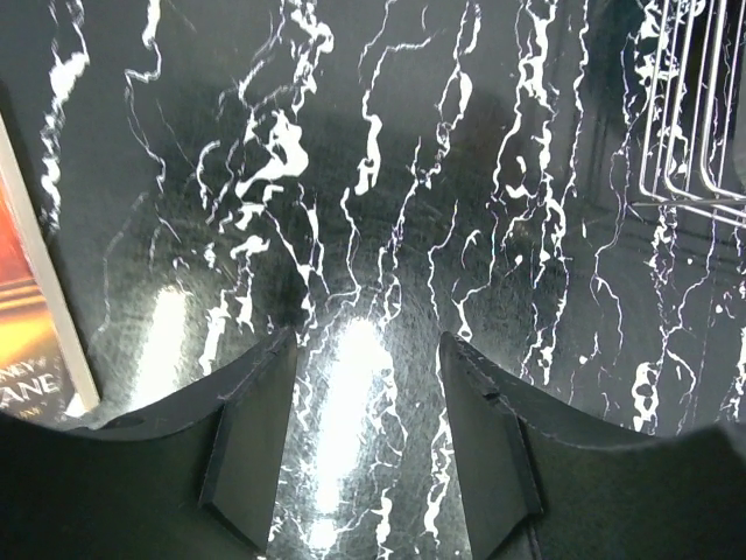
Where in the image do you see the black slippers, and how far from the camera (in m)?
No black slippers in view, so I can't say.
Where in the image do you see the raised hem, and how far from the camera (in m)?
I don't see any raised hem in this image.
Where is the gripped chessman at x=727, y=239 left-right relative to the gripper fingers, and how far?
This photo doesn't show any gripped chessman.
